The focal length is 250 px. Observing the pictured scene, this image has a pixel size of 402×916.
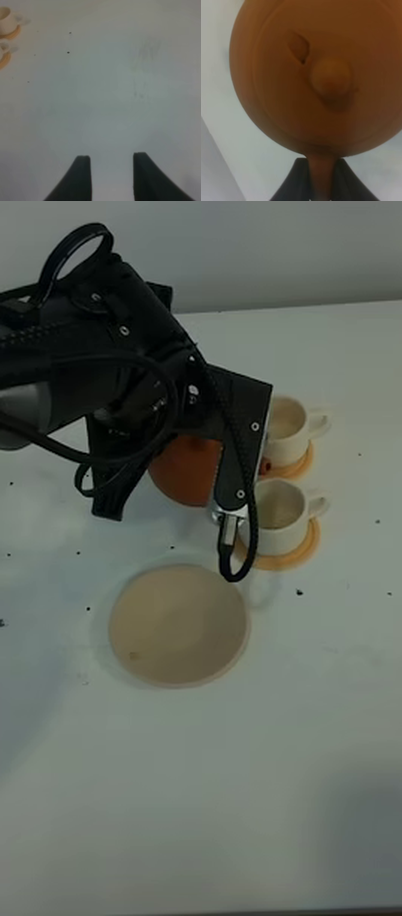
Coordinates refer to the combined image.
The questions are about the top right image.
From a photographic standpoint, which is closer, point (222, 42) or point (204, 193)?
point (222, 42)

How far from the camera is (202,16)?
22.7 centimetres

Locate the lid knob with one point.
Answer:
[333, 80]

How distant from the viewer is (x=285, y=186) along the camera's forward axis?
0.093m

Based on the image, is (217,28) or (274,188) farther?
(274,188)

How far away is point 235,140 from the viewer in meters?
0.304

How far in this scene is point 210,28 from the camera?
0.230m

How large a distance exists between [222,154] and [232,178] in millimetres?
42

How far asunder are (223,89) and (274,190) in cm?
14.4

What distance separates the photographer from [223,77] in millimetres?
256

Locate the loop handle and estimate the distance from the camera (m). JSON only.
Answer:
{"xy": [321, 169], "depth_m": 0.098}

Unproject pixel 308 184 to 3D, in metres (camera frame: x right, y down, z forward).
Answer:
(0.003, 0.034, 0.104)

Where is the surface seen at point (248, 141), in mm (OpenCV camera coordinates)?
(-61, 47, 295)

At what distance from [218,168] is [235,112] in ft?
0.337

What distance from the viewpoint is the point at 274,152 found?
287 millimetres

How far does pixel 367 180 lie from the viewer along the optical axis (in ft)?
0.795

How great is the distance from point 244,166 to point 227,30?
17.4cm

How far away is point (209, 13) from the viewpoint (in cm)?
22.2
